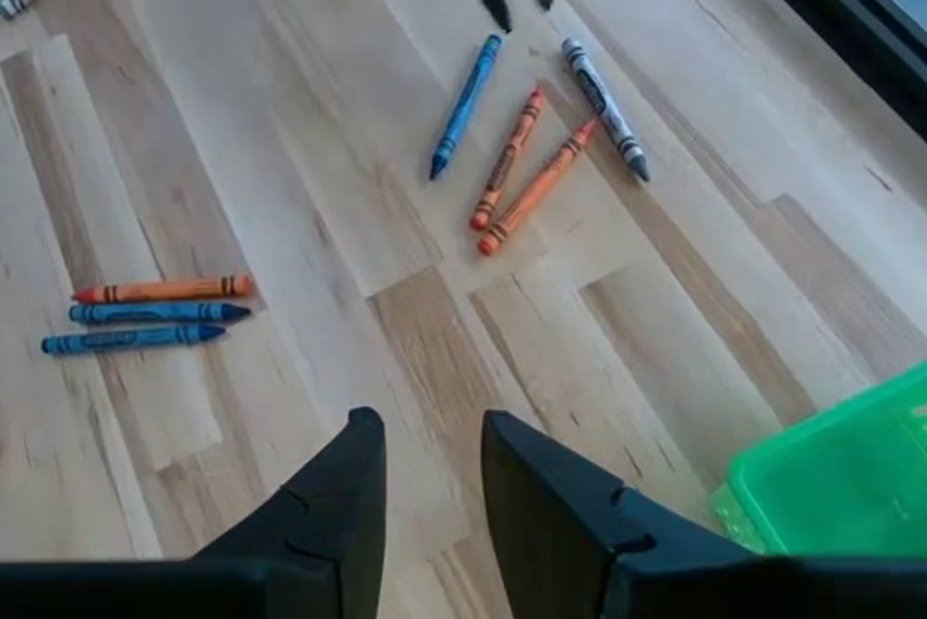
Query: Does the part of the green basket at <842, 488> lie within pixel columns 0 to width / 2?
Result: no
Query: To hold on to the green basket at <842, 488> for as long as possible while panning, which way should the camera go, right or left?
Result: right
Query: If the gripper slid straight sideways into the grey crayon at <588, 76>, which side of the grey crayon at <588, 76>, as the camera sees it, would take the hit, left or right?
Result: left
